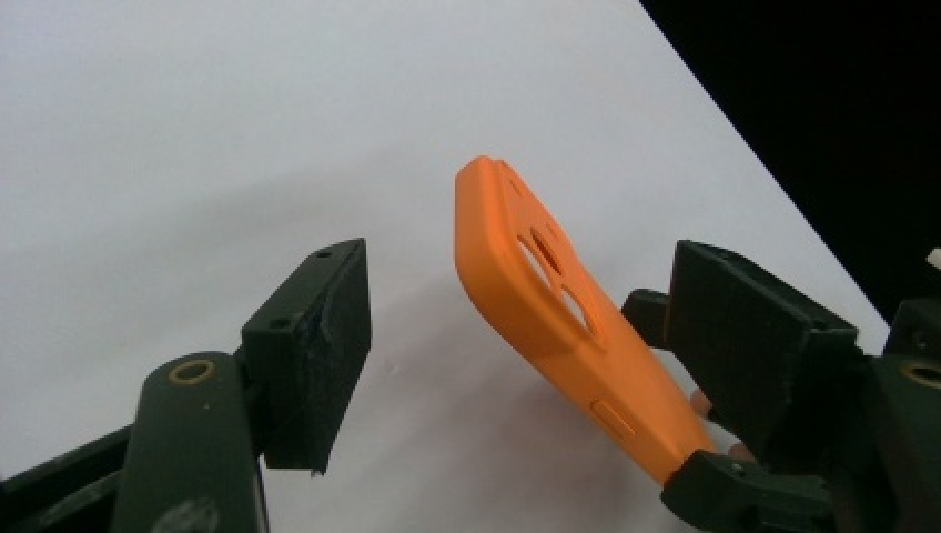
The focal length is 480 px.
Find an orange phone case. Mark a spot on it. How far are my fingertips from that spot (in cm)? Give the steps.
Where the fingertips would meet: pixel (513, 275), depth ≈ 11.2 cm
Orange phone case: pixel (544, 305), depth ≈ 10.9 cm
Forward = object depth − fingertip depth = 10.9 − 11.2 = -0.3 cm
Right of the fingertips ≈ 0.7 cm
Down from the fingertips ≈ 0.7 cm
Straight-line distance = √(forward² + right² + down²) = √((-0.3)² + 0.7² + 0.7²) = 1.0 cm
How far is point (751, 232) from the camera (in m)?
0.374
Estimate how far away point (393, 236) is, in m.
0.227
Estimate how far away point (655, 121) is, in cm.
37.6
